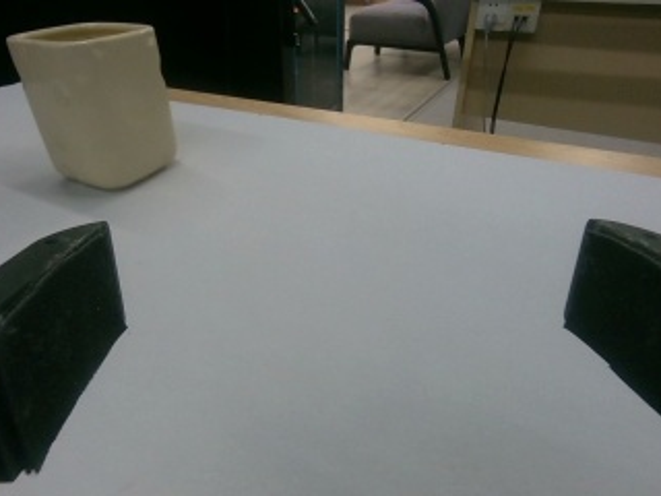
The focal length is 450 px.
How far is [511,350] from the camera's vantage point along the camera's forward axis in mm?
210

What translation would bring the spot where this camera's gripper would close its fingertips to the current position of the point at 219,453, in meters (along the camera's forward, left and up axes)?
(0.055, 0.046, -0.072)

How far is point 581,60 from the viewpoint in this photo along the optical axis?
132.2cm

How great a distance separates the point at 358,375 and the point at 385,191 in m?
0.176

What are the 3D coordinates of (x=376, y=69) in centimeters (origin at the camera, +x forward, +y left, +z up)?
(347.3, -35.5, 137.8)

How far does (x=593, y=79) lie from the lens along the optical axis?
1332 millimetres

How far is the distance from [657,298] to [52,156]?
1.293 ft

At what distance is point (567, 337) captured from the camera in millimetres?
215

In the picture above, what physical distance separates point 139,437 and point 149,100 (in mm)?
253

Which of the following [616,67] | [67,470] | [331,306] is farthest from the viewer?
[616,67]

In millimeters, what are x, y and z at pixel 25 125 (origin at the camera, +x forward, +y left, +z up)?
(475, 334, 135)

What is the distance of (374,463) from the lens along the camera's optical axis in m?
0.164

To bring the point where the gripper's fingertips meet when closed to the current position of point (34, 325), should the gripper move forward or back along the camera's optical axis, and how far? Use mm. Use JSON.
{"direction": "back", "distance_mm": 56}

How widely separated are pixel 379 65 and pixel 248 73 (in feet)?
7.671

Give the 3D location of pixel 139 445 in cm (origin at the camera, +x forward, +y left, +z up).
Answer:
(17.0, 7.4, -7.7)

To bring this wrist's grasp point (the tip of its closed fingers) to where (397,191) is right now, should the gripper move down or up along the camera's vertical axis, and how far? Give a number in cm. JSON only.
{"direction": "up", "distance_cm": 4.9}

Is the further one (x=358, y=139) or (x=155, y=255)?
(x=358, y=139)

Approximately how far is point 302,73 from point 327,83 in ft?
0.823

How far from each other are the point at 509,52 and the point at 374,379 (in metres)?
1.462

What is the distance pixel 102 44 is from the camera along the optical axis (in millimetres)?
289

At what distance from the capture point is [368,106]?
2.694 meters

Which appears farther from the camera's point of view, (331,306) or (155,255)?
(155,255)

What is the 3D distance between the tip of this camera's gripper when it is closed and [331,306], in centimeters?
12.6

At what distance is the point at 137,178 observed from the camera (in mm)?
347

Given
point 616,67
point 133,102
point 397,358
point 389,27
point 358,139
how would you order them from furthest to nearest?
point 389,27
point 616,67
point 358,139
point 133,102
point 397,358

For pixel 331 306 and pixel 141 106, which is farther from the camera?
pixel 141 106

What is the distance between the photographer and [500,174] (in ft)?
1.189
